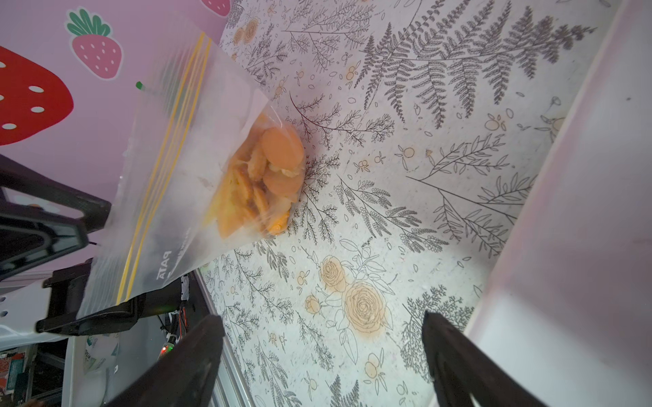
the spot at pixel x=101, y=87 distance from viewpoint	43.9 cm
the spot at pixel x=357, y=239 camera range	20.7 cm
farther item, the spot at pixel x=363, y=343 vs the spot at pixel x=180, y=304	the spot at pixel x=180, y=304
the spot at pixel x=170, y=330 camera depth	41.6 cm
